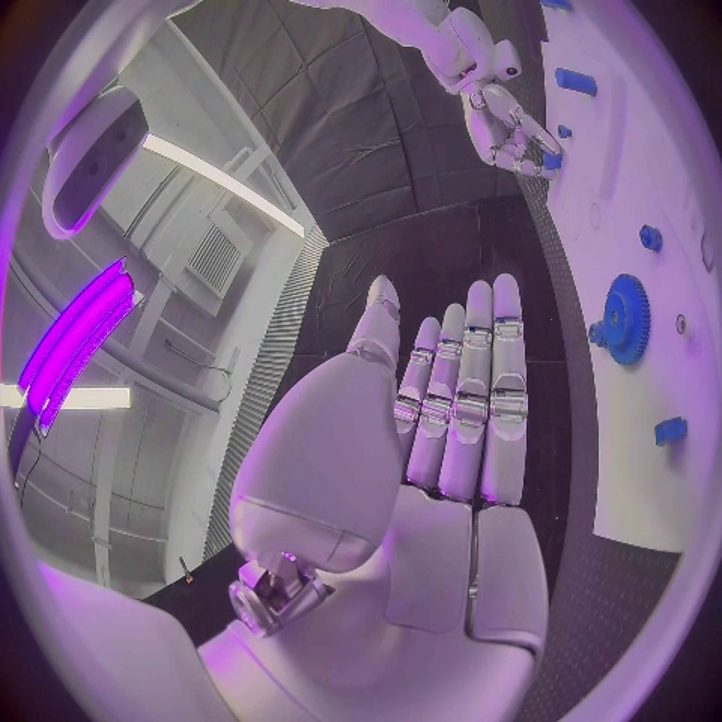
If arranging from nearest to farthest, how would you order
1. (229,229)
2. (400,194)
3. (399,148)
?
(399,148) → (400,194) → (229,229)

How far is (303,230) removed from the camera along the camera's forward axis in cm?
183.9

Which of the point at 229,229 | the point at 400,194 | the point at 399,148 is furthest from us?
the point at 229,229

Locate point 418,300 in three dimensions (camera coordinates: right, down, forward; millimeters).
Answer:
(254, -233, 884)

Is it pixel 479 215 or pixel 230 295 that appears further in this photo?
pixel 230 295

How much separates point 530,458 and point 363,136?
139.4 cm

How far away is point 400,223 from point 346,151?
485mm

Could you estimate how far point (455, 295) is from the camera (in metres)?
0.802

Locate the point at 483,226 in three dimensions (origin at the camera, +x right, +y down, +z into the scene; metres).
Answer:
(0.619, -0.566, 0.842)

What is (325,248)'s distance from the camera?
147.8cm

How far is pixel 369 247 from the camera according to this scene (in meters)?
1.203

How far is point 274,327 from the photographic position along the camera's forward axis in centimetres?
149.6

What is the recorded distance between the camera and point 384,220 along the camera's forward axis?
1.214m

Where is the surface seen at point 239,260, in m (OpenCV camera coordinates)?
(-1.396, -0.935, 1.943)

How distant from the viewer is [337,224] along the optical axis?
4.350 feet

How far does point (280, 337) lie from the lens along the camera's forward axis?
1.395 meters

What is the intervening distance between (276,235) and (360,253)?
156.2 cm

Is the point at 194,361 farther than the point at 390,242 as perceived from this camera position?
Yes

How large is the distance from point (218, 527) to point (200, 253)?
1.980 m

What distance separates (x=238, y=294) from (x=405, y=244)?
197.6 centimetres

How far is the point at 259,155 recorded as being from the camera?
1.533 metres

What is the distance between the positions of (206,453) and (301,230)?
6.411 ft

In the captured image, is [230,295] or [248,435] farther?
[230,295]
